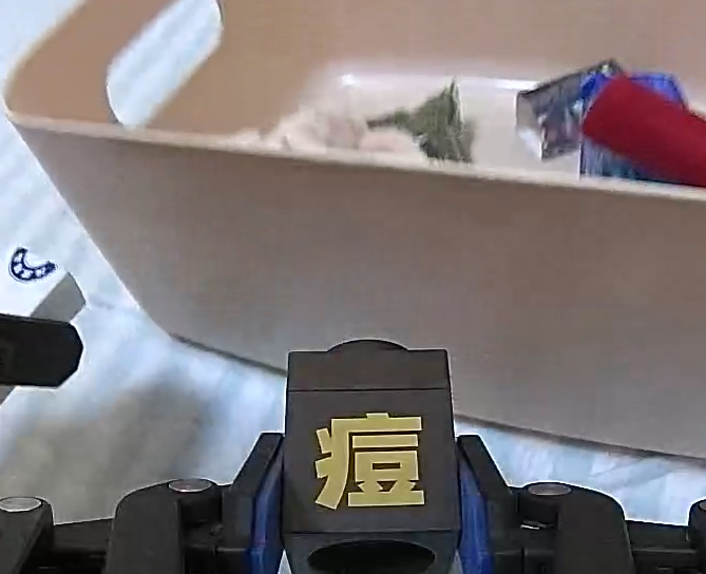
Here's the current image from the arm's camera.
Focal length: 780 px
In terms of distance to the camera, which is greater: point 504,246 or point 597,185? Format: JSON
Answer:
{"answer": "point 504,246"}
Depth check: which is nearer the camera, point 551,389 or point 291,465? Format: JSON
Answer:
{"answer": "point 291,465"}
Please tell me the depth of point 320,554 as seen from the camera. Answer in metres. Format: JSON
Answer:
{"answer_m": 0.123}
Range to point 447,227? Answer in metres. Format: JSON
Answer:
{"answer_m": 0.168}
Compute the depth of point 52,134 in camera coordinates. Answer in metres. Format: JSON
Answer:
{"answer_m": 0.210}
